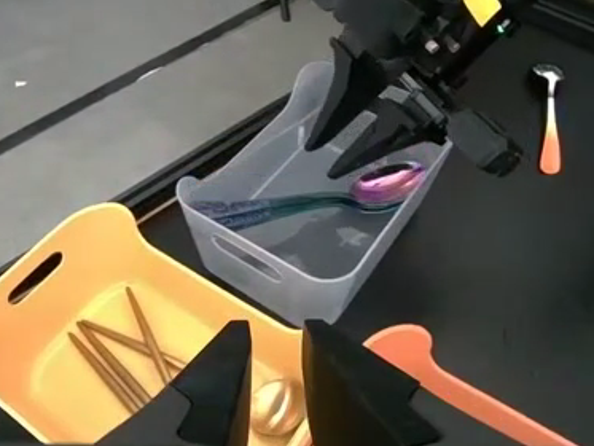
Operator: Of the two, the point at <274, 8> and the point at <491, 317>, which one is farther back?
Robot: Looks like the point at <274, 8>.
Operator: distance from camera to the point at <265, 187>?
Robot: About 46.6 cm from the camera.
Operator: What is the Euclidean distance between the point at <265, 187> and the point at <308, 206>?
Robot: Estimated: 6.5 cm.
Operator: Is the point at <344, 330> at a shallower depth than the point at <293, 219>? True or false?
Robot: True.
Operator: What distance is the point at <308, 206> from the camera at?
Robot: Its depth is about 41.6 cm.
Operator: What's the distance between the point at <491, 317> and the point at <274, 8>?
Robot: Best guess: 208.0 cm.
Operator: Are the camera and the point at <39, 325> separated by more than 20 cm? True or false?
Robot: True.
